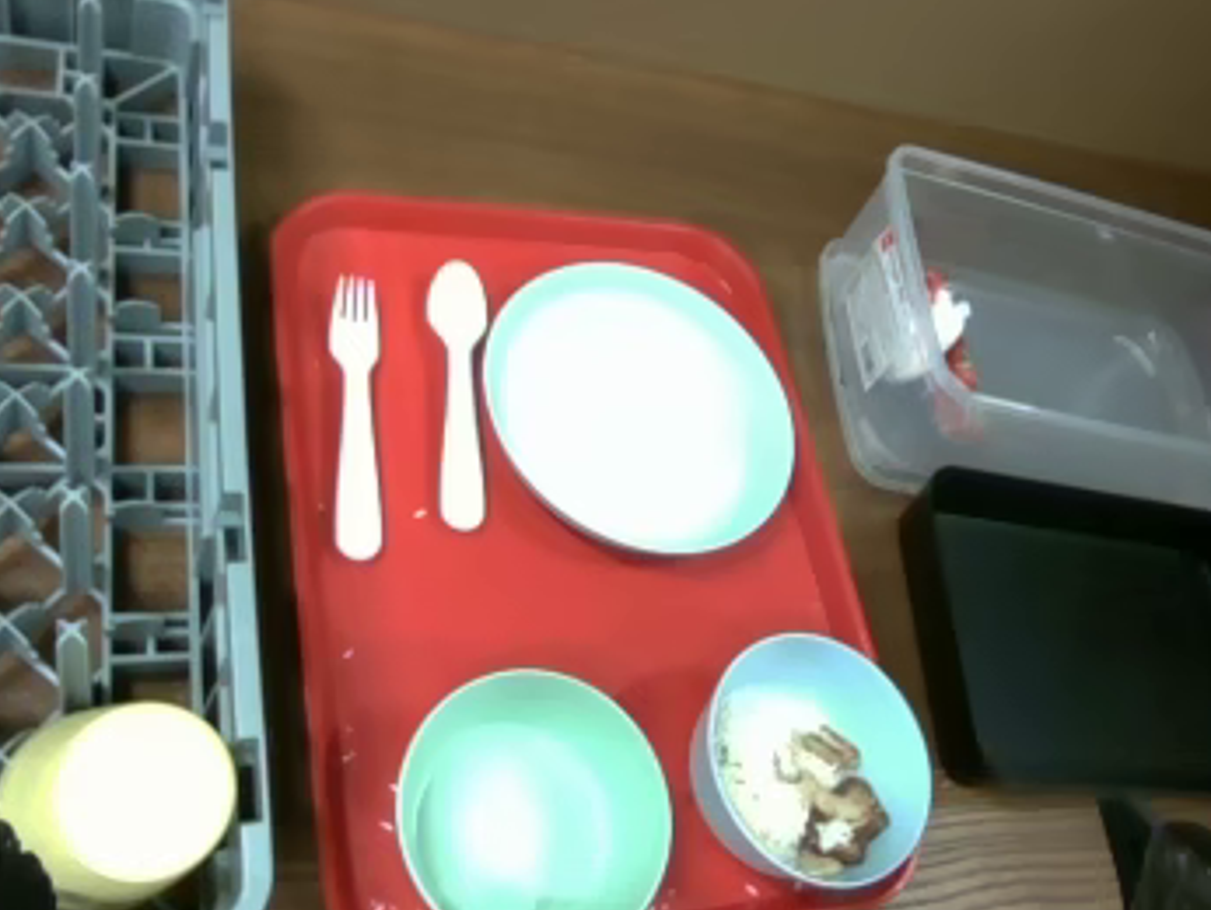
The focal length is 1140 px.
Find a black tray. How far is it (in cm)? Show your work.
Position in the image: (1100, 603)
Opposite edges: (1096, 785), (1112, 495)
Apparent size = √((1112 − 1096)² + (785 − 495)²) = 290 px
Physical size ≈ 18.0 cm
Distance = focal length × physical size ÷ apparent size = 1140 × 18.0 ÷ 290 = 70.8 cm
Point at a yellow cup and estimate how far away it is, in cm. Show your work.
Position in the image: (113, 796)
Opposite edges: (67, 719), (178, 876)
Apparent size = √((178 − 67)² + (876 − 719)²) = 192 px
Physical size ≈ 6.3 cm
Distance = focal length × physical size ÷ apparent size = 1140 × 6.3 ÷ 192 = 37.4 cm
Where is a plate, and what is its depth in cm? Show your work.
Position in the image: (642, 421)
Opposite edges: (519, 292), (754, 527)
Apparent size = √((754 − 519)² + (527 − 292)²) = 332 px
Physical size ≈ 18.3 cm
Distance = focal length × physical size ÷ apparent size = 1140 × 18.3 ÷ 332 = 62.8 cm
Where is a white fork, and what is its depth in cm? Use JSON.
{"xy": [355, 330], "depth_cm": 59.1}
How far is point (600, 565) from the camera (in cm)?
58.6
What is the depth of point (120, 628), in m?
0.472
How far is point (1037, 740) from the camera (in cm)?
63.5
